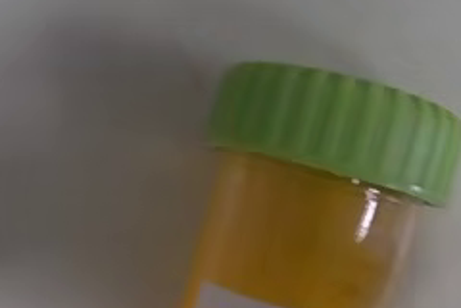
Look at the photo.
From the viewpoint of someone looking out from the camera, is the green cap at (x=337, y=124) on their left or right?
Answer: right
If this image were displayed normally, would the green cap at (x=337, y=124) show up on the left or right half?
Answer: right
